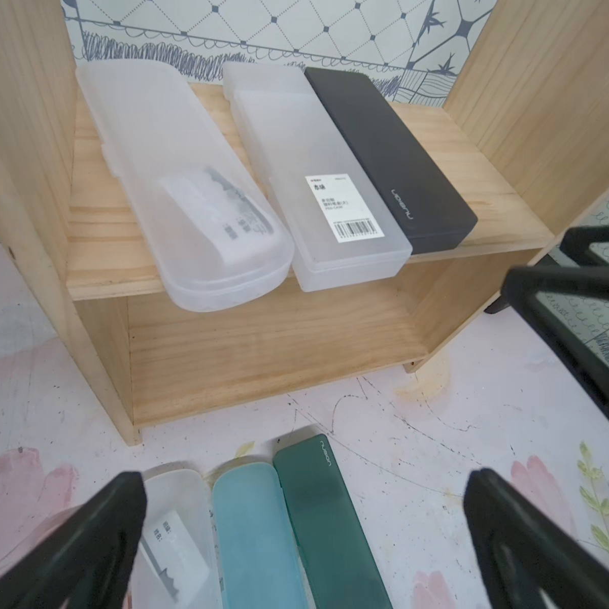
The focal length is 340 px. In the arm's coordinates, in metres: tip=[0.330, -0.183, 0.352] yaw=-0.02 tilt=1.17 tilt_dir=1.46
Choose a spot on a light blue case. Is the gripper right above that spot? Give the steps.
Light blue case: pixel (256, 540)
Going straight down, the gripper lands at: (236, 568)
Offset right in the picture: about 0.018 m
Offset up in the picture: about 0.021 m
Picture right, in the arm's axes = (cos(yaw), sin(yaw)) = (cos(-0.02), sin(-0.02)) = (1.000, -0.020)
Picture up, in the arm's axes = (-sin(yaw), cos(yaw)) = (0.020, 1.000)
Move = offset right * picture right + offset up * picture up = 0.018 * (1.000, -0.020) + 0.021 * (0.020, 1.000) = (0.018, 0.021) m
Goal = tip + move = (0.330, -0.183) + (0.018, 0.021) = (0.348, -0.162) m
Distance to move = sqrt(0.018^2 + 0.021^2) = 0.028 m
Lined up (within 0.02 m)? 0.028 >= 0.02, so no
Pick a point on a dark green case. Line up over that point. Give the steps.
Dark green case: pixel (333, 546)
Going straight down, the gripper lands at: (236, 568)
Offset right in the picture: about 0.098 m
Offset up in the picture: about 0.017 m
Picture right, in the arm's axes = (cos(yaw), sin(yaw)) = (cos(-0.02), sin(-0.02)) = (1.000, -0.020)
Picture up, in the arm's axes = (-sin(yaw), cos(yaw)) = (0.020, 1.000)
Move = offset right * picture right + offset up * picture up = 0.098 * (1.000, -0.020) + 0.017 * (0.020, 1.000) = (0.098, 0.015) m
Goal = tip + move = (0.330, -0.183) + (0.098, 0.015) = (0.428, -0.168) m
Distance to move = sqrt(0.098^2 + 0.015^2) = 0.099 m
Lined up before the move (within 0.02 m)? 0.099 >= 0.02, so no
